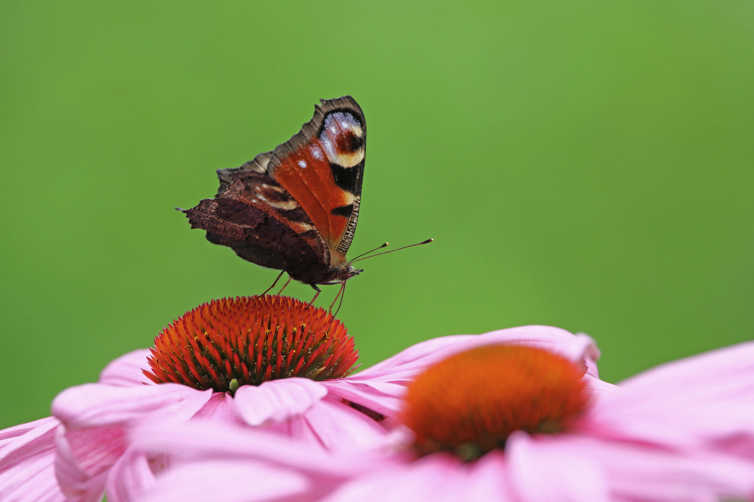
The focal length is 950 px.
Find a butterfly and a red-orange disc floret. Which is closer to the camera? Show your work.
Butterfly: at (295, 199), depth ≈ 17.7 cm
Red-orange disc floret: at (250, 345), depth ≈ 14.8 cm
Comparison: 14.8 < 17.7
Closer to the camera: red-orange disc floret
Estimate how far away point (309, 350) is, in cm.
15.3
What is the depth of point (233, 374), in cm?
14.8
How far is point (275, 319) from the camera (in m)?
0.153
